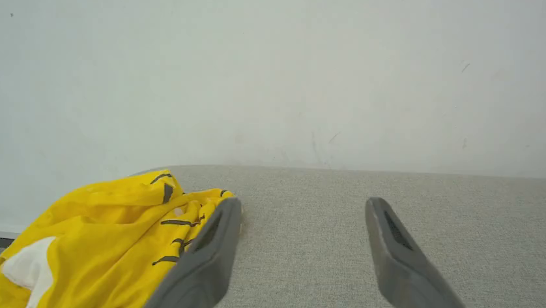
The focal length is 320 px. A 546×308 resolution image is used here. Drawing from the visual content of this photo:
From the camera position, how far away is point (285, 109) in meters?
0.577

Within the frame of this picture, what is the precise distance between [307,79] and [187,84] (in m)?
0.214

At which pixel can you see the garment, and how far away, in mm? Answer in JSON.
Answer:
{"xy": [94, 254], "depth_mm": 258}

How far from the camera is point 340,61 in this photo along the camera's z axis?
51.3 cm

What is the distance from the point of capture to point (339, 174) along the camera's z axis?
1.467ft

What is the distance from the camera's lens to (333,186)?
1.365ft

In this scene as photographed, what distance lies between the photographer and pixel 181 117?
632 millimetres

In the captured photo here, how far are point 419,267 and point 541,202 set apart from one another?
1.302ft

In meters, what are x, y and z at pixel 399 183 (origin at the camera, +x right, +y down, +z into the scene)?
(0.168, 0.039, 0.413)

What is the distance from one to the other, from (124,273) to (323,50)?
409 millimetres

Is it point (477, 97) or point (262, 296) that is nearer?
point (262, 296)

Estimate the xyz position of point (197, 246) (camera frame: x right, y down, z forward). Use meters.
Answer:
(-0.019, 0.024, 0.086)

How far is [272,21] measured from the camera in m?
0.511

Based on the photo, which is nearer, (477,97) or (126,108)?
(477,97)

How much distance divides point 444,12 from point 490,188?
0.259 m

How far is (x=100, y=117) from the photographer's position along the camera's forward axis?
26.47 inches

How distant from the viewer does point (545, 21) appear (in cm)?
41.2

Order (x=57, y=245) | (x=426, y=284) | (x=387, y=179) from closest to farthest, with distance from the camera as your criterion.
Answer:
(x=426, y=284)
(x=57, y=245)
(x=387, y=179)
